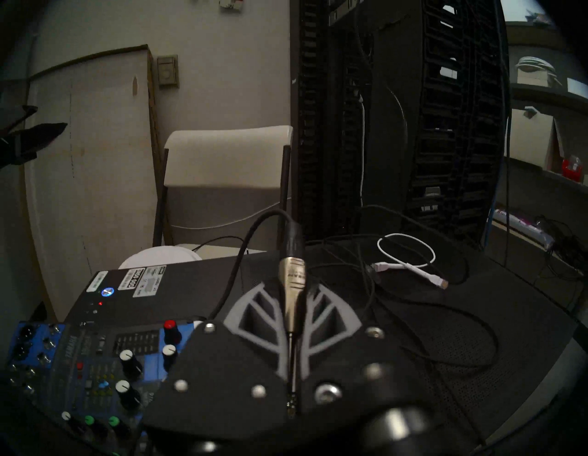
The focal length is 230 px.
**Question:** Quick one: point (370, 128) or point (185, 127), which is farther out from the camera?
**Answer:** Point (185, 127)

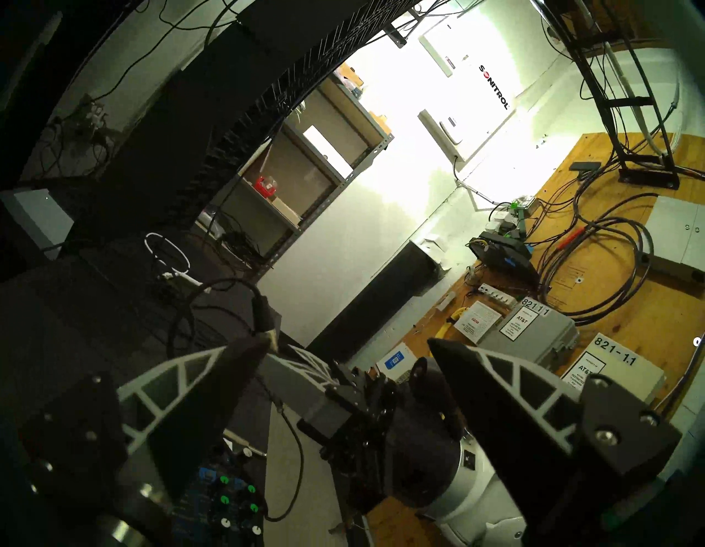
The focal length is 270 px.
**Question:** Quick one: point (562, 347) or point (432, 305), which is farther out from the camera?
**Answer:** Point (432, 305)

